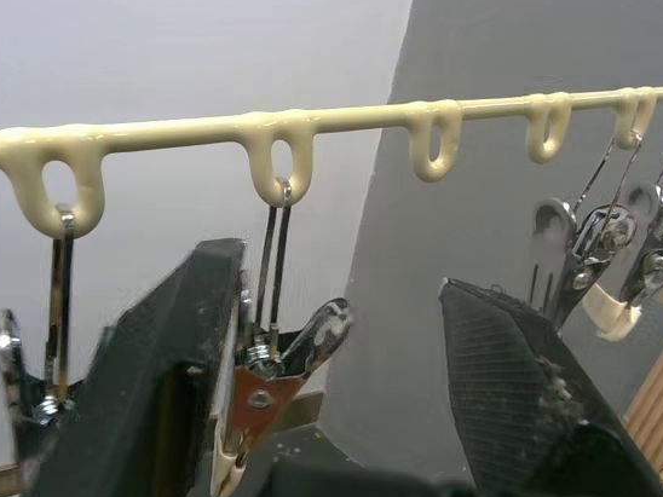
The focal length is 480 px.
Which is farther away in this picture, the spot at (180, 313) or the spot at (196, 11)?
Answer:
Looks like the spot at (196, 11).
What is the distance between the spot at (234, 250) and the spot at (24, 198), measured point to point? Round it.
Answer:
5 centimeters
Is the spot at (97, 186) more distant from the camera than 5.8 centimeters? (Y/N)
Answer:
Y.
Estimate depth: the spot at (209, 300). Round it.
Answer:
About 7 centimeters from the camera.
How much distance separates the camera from the spot at (509, 363)? Round it.
Answer:
That's 8 centimeters.
How far back from the lens is the spot at (234, 250)? Round it.
Answer:
I'd estimate 9 centimeters.
Compute the norm of the vector from the spot at (196, 11) to the spot at (209, 300). Round it.
Answer:
The distance is about 73 centimeters.
